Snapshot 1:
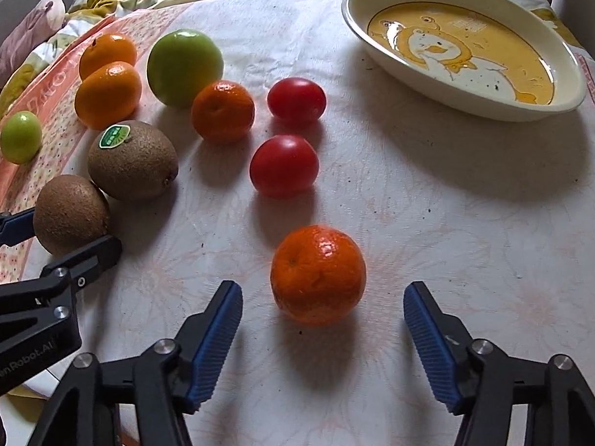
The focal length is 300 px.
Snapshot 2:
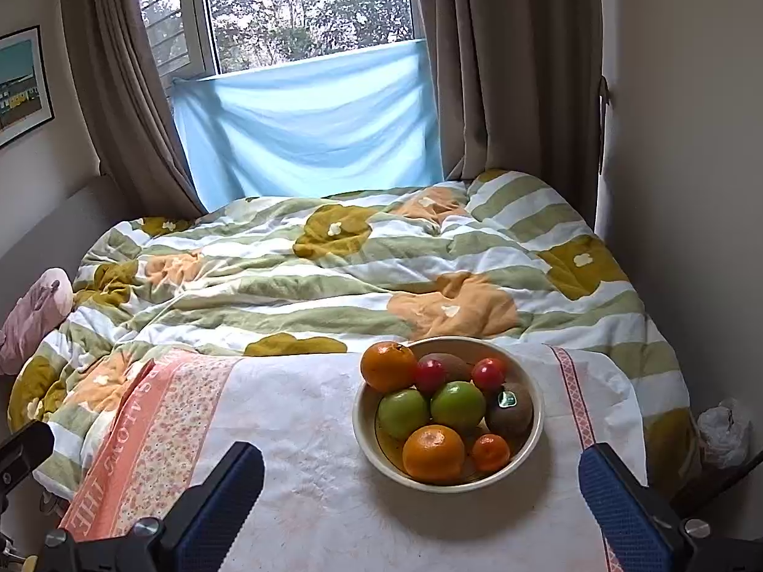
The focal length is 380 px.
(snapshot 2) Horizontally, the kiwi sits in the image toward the right.
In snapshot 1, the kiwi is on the left.
